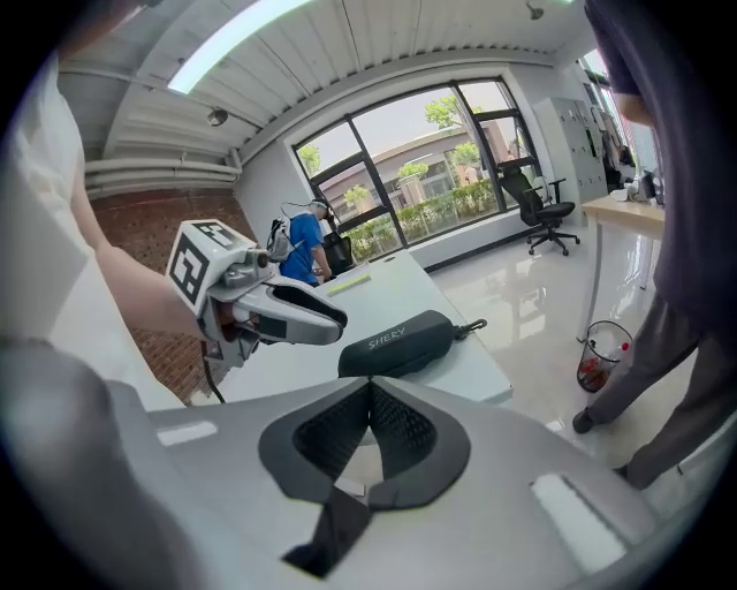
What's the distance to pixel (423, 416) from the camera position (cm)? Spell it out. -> Six centimetres.
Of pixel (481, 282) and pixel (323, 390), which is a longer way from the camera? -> Pixel (481, 282).
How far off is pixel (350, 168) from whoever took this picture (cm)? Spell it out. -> Two hundred twenty-eight centimetres.
